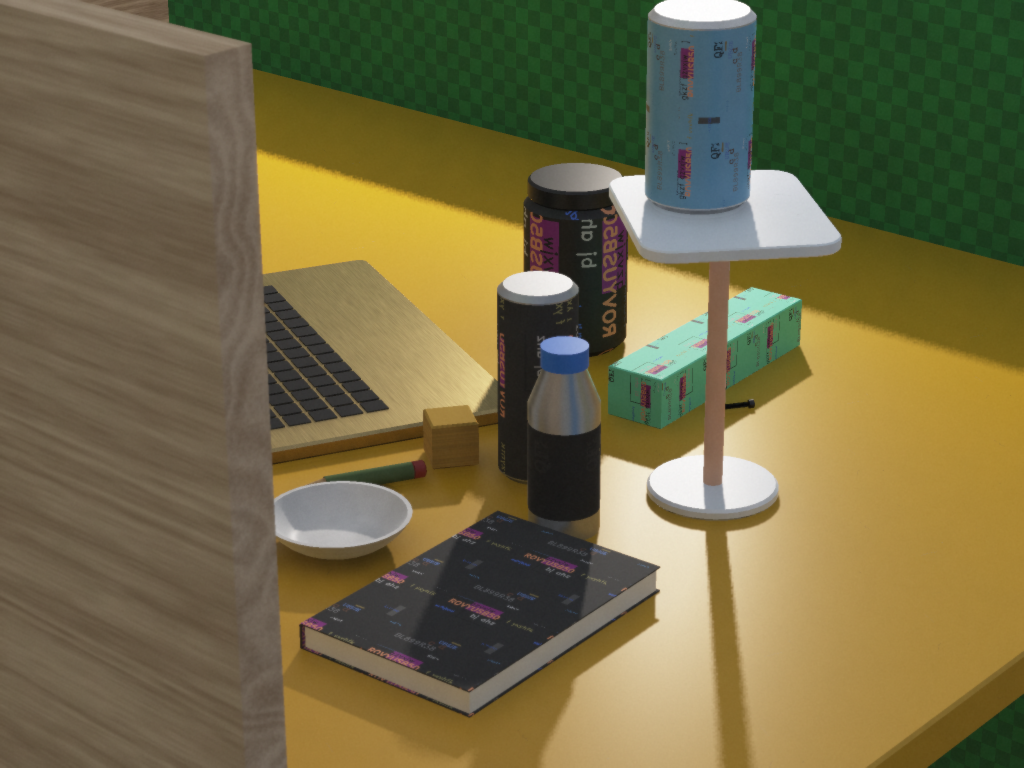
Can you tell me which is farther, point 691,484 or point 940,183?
point 940,183

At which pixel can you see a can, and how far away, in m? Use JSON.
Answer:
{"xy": [699, 105], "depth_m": 1.413}

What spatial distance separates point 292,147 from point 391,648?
0.997m

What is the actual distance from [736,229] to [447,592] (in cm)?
28.1

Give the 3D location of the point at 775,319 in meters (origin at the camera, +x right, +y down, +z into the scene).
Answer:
(0.194, -0.047, 1.723)

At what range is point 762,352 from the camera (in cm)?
171.8

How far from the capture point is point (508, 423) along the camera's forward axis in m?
1.531

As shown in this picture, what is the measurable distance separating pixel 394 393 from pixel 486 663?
0.394 m

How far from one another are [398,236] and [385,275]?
95 mm

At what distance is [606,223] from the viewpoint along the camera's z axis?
1703 mm

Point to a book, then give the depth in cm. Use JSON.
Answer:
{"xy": [480, 611], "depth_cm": 135.1}

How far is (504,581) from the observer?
54.52 inches

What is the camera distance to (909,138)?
6.415 ft

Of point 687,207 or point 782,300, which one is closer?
point 687,207

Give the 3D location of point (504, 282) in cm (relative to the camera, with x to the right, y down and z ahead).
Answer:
(-0.5, -6.6, 151.3)

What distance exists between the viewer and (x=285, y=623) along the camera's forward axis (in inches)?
54.09

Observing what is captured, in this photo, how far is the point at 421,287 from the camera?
6.172 feet

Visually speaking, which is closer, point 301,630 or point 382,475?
point 301,630

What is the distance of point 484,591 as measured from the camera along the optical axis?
4.506 ft
